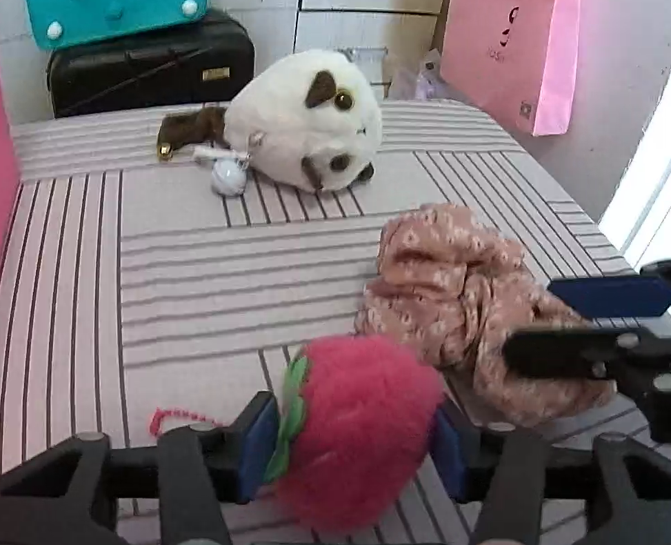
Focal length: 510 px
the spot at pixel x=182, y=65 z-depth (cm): 77.1
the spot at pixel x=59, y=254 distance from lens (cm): 22.3
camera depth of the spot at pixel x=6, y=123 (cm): 23.0
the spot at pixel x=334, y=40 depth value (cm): 107.4
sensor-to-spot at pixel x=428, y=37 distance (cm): 114.4
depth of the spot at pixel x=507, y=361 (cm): 17.5
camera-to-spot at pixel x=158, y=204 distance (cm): 25.8
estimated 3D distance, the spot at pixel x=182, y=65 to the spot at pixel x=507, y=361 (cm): 76.8
